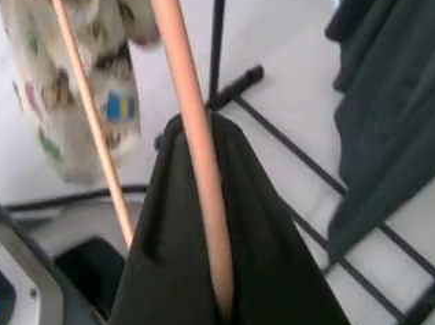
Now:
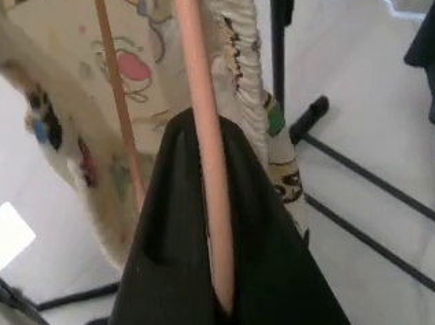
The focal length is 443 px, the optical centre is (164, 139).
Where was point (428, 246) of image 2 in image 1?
[321, 206]
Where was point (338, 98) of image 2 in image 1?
[274, 69]
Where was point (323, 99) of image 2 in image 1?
[259, 67]
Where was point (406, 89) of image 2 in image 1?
[332, 69]
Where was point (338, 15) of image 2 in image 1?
out of view
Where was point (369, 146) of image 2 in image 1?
[291, 115]
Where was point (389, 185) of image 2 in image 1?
[299, 151]
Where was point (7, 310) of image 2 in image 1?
out of view
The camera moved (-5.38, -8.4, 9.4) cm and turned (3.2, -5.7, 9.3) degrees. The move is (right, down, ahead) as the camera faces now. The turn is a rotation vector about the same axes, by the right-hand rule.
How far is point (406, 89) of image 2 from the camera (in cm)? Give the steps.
Same point in image 1: (332, 69)
Lens distortion: small
Corrected for the turn = (332, 69) rotated by (-3.2, 5.7, -9.3) degrees = (370, 61)
Parallax in x = 370 − 406 = -36 px
Pixels from centre = 370 − 164 = 206 px
Depth = (focal length × move right − pixels from centre × move ahead) ÷ parallax = (443 × (-5.38) − 206 × 9.4) ÷ (-36) = (-2383.34 − 1936.4) ÷ (-36) = -4319.74 ÷ (-36) = 120.0 cm
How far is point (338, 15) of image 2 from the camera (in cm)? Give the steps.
Same point in image 1: out of view, so can't triangulate
Estimated depth ≈ 139.2 cm
